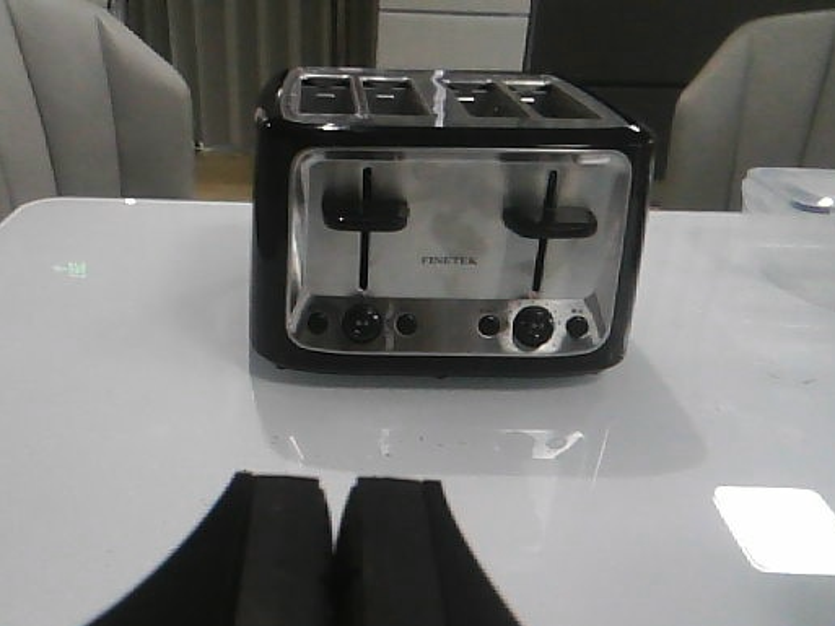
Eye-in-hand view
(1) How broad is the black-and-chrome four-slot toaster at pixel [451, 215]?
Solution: about 24.8 centimetres
